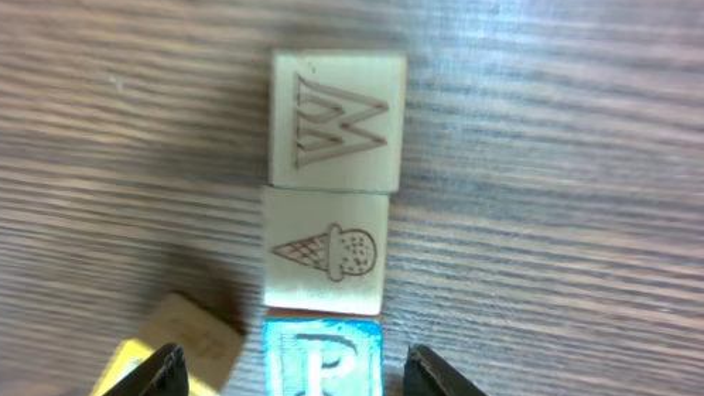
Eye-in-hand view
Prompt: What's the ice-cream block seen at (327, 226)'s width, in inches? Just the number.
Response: 1.1

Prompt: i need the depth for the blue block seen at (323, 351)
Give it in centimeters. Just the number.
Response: 11.4

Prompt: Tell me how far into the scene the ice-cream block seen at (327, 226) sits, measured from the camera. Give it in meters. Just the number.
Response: 0.108

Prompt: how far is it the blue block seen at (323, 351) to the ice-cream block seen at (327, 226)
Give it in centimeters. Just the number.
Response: 3.2

